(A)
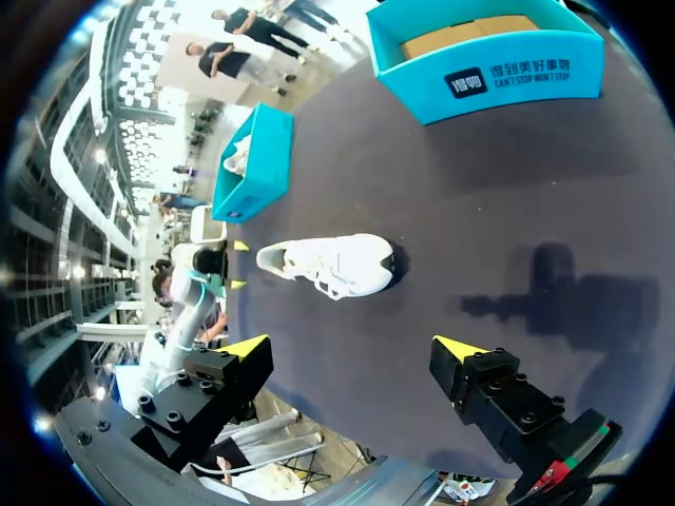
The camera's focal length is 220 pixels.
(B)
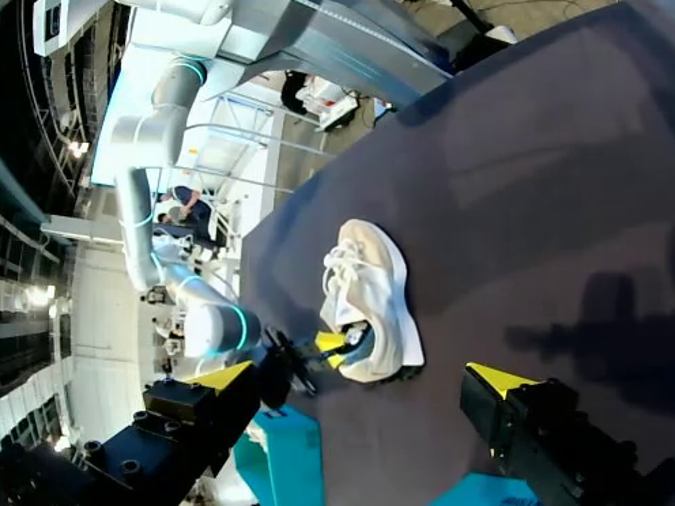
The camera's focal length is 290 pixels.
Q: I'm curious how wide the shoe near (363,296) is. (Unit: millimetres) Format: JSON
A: {"answer_mm": 132}
